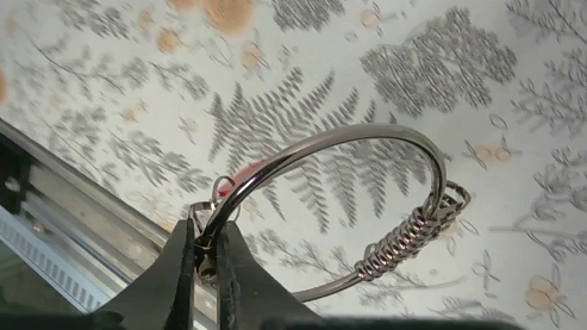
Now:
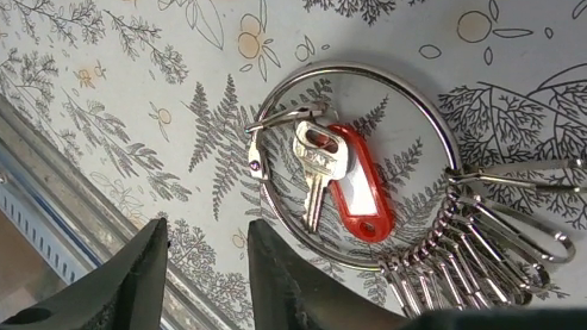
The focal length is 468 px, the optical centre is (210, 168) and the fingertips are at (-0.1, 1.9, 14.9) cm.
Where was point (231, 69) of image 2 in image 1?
[238, 78]
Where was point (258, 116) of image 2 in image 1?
[258, 104]
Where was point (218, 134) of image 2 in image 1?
[231, 125]
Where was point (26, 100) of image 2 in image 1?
[73, 149]
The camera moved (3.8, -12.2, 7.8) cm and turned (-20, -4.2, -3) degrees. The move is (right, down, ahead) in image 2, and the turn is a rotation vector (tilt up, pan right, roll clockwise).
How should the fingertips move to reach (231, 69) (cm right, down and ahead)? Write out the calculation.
Same point in image 1: (238, 78)
Lens distortion: small
With the camera's turn undone = (238, 78) rotated by (20, 4.2, 3) degrees = (290, -111)
Parallax in y = -111 - 69 = -180 px
Pixels from centre = -111 - 168 = -279 px
Depth = (focal length * move down - pixels from centre * move ahead) / parallax = (468 * (-12.2) - (-279) * 7.8) / (-180) = (-5709.6 - (-2176.2)) / (-180) = -3533.4 / (-180) = 19.6 cm
Right of the camera = (x - centre x) * depth / focal length = (231 - 210) * 19.6 / 468 = 0.9 cm
Down from the camera = (y - centre y) * depth / focal length = (69 - 168) * 19.6 / 468 = -4.1 cm
From the fingertips = (right, down, depth) - fingertips = (0.9, -4.1, 19.6) - (-0.1, 1.9, 14.9) = (1.0, -6.0, 4.7) cm
If I closed now, would that point be between the fingertips? no
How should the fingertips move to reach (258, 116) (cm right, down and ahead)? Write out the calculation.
Same point in image 1: (258, 104)
Lens distortion: small
With the camera's turn undone = (258, 104) rotated by (20, 4.2, 3) degrees = (310, -76)
Parallax in y = -76 - 116 = -192 px
Pixels from centre = -76 - 168 = -244 px
Depth = (focal length * move down - pixels from centre * move ahead) / parallax = (468 * (-12.2) - (-244) * 7.8) / (-192) = (-5709.6 - (-1903.2)) / (-192) = -3806.4 / (-192) = 19.8 cm
Right of the camera = (x - centre x) * depth / focal length = (258 - 210) * 19.8 / 468 = 2.0 cm
Down from the camera = (y - centre y) * depth / focal length = (116 - 168) * 19.8 / 468 = -2.2 cm
From the fingertips = (right, down, depth) - fingertips = (2.0, -2.2, 19.8) - (-0.1, 1.9, 14.9) = (2.1, -4.1, 4.9) cm
If I closed now, would that point be between the fingertips? no
